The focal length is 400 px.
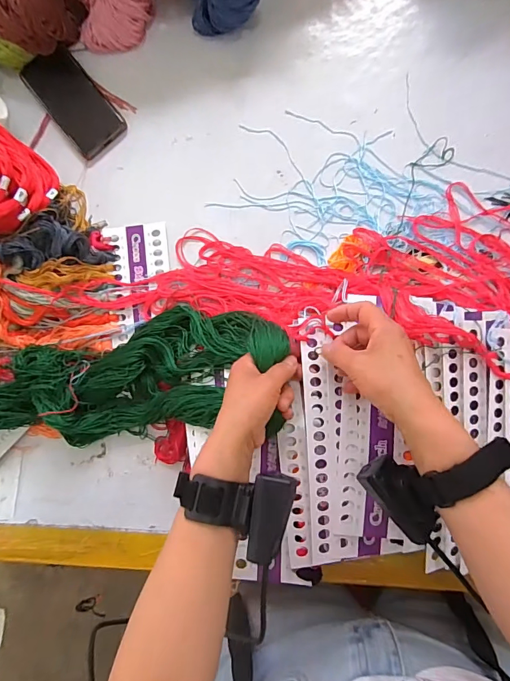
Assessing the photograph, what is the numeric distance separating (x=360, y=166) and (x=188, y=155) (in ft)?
0.750

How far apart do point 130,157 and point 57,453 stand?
1.364 ft

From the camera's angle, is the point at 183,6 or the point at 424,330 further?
the point at 183,6

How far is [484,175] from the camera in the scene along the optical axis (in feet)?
1.631

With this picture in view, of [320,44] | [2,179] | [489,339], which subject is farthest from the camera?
[320,44]

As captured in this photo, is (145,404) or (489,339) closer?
(489,339)

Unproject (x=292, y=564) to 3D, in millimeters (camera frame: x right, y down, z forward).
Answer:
(37, 224, 396)

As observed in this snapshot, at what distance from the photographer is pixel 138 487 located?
0.518 m

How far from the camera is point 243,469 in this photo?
34.7cm

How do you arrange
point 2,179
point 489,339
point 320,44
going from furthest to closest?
point 320,44 > point 2,179 > point 489,339

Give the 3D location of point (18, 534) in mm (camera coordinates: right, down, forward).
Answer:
(-324, 265, 542)

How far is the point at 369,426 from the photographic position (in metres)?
0.401

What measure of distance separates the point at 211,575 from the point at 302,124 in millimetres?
525

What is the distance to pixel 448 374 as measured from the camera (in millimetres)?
375

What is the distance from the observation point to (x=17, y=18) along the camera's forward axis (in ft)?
1.635

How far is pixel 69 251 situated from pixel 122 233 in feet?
0.235

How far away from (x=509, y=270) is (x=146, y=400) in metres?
0.476

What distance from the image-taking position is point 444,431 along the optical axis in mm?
304

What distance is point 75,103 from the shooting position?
567mm

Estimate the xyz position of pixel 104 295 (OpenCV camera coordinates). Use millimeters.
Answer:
(-198, -60, 520)

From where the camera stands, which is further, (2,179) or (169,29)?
(169,29)

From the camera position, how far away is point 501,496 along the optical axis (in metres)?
0.286

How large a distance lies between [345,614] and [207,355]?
38.1 cm
